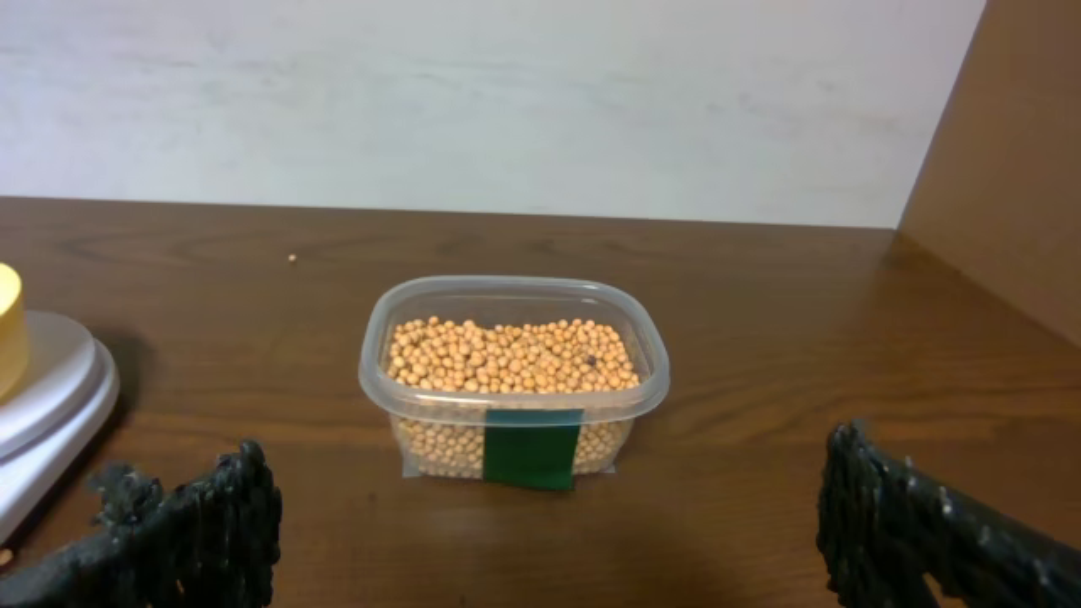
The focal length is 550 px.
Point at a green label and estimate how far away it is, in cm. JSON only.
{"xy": [527, 450], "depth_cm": 26.9}
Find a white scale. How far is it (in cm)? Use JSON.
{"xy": [58, 404], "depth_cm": 27.4}
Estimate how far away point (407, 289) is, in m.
0.32
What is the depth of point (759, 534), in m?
0.28
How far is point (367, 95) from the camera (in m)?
0.54
